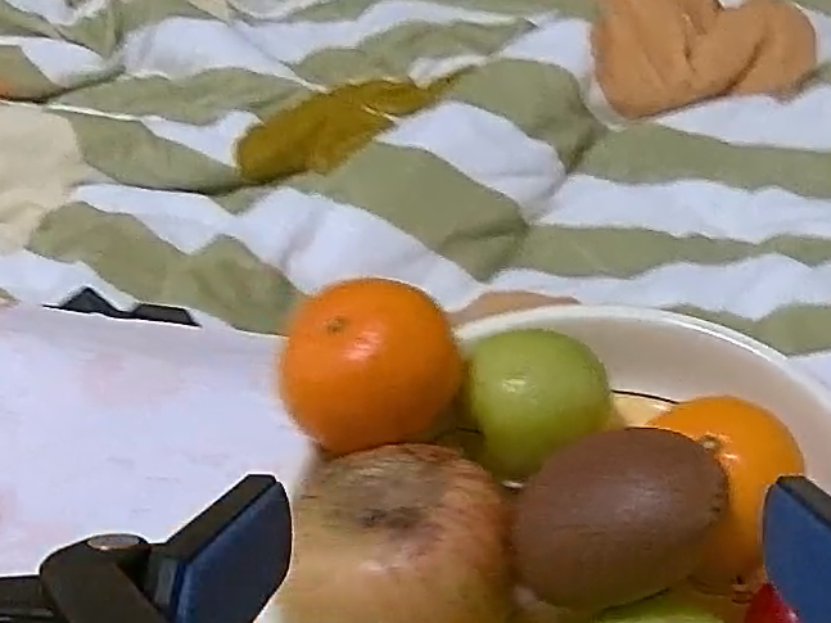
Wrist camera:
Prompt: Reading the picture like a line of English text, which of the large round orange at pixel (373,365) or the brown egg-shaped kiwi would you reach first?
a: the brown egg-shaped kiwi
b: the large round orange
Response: b

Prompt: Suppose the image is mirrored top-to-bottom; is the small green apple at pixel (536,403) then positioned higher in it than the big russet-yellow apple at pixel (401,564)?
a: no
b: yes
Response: a

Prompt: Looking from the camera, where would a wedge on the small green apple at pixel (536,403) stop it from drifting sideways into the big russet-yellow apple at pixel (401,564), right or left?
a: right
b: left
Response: b

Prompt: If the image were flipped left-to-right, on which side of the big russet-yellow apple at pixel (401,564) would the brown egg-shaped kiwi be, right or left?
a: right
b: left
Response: b

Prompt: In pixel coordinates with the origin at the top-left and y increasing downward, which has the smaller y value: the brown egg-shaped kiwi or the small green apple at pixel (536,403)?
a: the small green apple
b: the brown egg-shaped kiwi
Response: a

